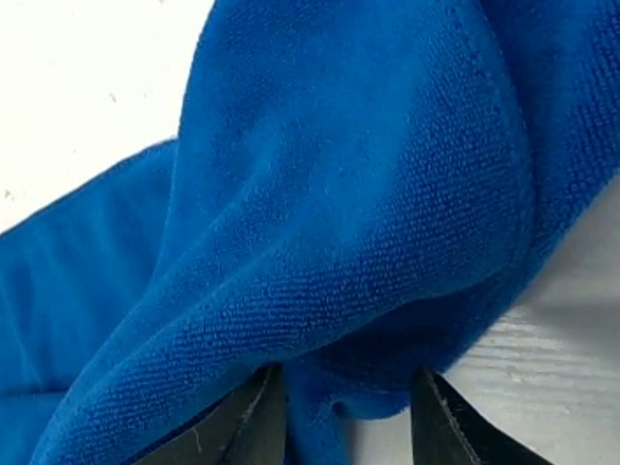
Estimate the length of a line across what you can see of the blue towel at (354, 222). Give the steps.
Actual size ≈ 9.4 cm
Endpoints: (190, 77), (480, 333)
Apparent size = sqrt((480 - 190)^2 + (333 - 77)^2) = 387 px
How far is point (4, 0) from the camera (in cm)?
24.2
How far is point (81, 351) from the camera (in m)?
0.28
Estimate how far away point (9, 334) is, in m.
0.31
